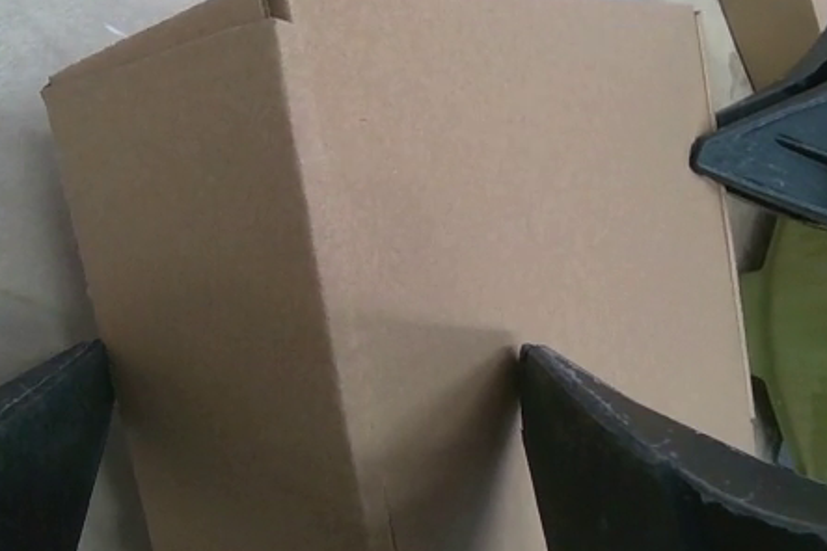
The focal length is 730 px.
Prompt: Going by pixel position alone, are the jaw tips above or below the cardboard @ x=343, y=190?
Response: below

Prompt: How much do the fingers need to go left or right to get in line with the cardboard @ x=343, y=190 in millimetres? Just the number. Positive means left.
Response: -7

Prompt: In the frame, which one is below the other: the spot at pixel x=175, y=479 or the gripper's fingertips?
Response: the spot at pixel x=175, y=479

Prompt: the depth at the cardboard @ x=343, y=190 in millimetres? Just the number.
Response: 113

